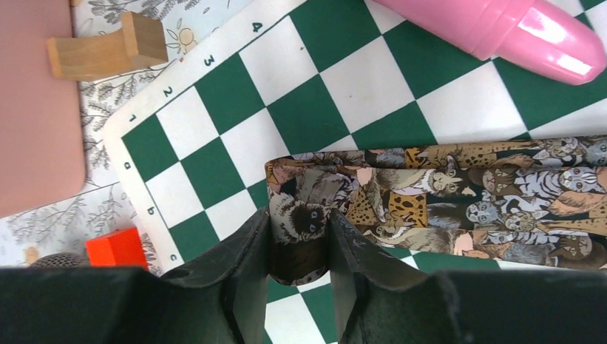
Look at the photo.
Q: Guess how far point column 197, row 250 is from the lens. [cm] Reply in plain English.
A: Point column 197, row 250 appears at a camera distance of 22.1 cm.
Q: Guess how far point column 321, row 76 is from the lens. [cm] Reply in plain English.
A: Point column 321, row 76 appears at a camera distance of 17.3 cm.
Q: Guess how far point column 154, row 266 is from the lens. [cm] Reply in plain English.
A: Point column 154, row 266 appears at a camera distance of 24.0 cm.
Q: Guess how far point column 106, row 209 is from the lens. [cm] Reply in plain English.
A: Point column 106, row 209 appears at a camera distance of 24.7 cm.
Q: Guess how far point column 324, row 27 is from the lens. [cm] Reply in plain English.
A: Point column 324, row 27 appears at a camera distance of 16.8 cm.
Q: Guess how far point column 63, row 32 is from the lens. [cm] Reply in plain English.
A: Point column 63, row 32 appears at a camera distance of 21.8 cm.
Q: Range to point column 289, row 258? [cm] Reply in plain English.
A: Measured from the camera, point column 289, row 258 is 12.5 cm away.
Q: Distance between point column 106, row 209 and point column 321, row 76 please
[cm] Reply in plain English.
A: Point column 321, row 76 lies at a distance from point column 106, row 209 of about 19.8 cm.
